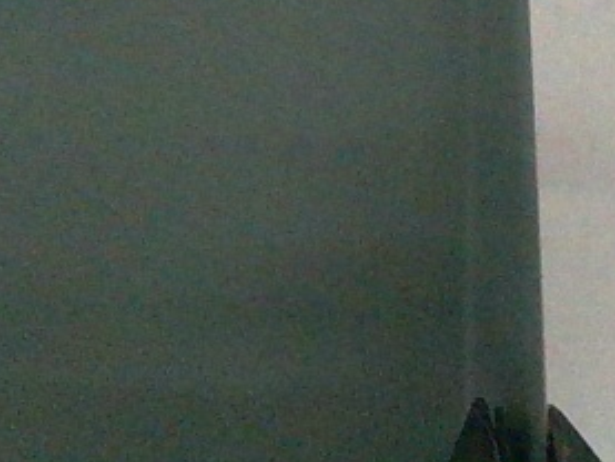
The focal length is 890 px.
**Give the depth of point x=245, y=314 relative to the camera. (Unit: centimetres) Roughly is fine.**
approx. 12cm

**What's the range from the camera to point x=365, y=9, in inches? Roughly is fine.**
approx. 6in

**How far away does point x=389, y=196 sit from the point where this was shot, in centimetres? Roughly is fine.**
approx. 13cm

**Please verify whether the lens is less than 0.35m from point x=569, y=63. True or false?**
true

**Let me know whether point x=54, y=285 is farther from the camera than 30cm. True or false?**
false

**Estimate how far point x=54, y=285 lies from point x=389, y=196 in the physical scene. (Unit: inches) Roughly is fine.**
approx. 2in

